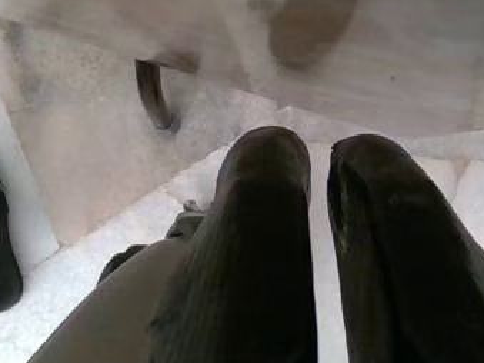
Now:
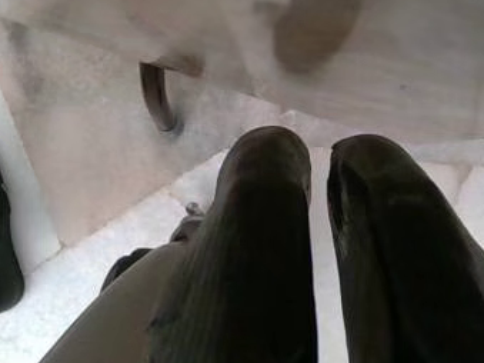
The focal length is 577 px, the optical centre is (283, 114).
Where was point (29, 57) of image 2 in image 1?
[25, 57]
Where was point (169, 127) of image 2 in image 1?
[165, 125]
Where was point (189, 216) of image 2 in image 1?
[185, 212]
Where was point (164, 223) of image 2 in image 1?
[163, 221]
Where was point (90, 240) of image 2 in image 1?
[88, 239]
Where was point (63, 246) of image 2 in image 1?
[61, 245]
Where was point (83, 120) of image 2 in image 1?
[80, 119]
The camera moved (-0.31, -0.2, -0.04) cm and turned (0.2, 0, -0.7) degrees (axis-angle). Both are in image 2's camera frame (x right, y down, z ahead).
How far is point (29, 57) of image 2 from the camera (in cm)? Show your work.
In image 1: (25, 57)
Lens distortion: small
With the camera's turn undone = (25, 57) rotated by (-0.2, 0, 0.7) degrees = (26, 56)
Shift in x = 26 − 29 = -3 px, too small to triangulate
Depth by eye ≈ 62.5 cm
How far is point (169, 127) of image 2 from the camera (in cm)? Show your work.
In image 1: (165, 125)
Lens distortion: small
With the camera's turn undone = (165, 125) rotated by (-0.2, 0, 0.7) degrees = (165, 126)
Shift in x = 165 − 169 = -4 px, too small to triangulate
Depth by eye ≈ 62.2 cm
